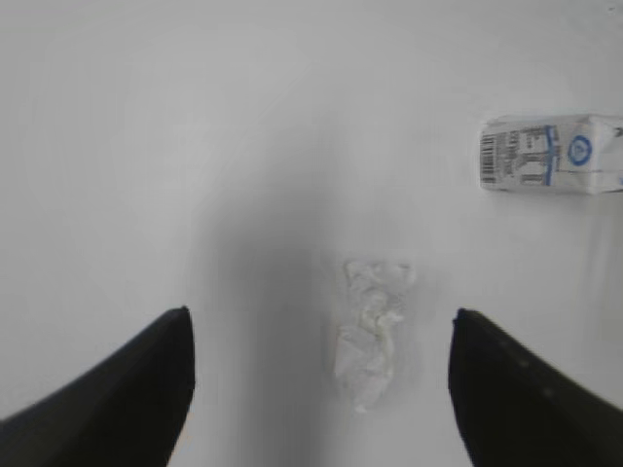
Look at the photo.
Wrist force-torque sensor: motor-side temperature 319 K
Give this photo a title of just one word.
Tabletop
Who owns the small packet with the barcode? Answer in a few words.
Can't tell from a photo.
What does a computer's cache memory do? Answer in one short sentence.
It keeps frequently used data close at hand so it can be fetched quickly.
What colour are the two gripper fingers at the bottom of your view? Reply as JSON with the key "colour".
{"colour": "black"}
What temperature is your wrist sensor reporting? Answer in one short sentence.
The wrist sensor is reporting 319 K.
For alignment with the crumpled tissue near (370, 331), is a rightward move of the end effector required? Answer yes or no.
yes
